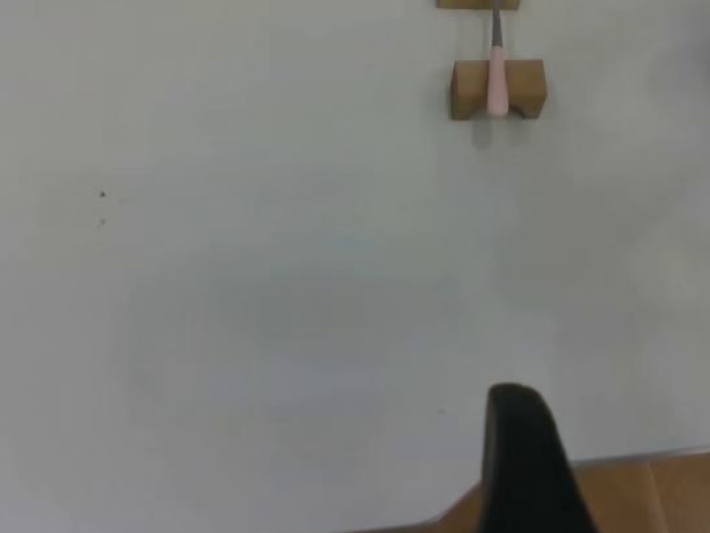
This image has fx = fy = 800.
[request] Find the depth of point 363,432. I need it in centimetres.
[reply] 48 cm
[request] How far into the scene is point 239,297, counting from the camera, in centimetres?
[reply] 52 cm
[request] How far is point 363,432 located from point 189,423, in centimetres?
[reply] 10 cm
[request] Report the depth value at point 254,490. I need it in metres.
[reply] 0.47 m
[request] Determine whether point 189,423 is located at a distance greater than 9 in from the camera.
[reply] Yep
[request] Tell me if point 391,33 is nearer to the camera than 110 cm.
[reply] Yep
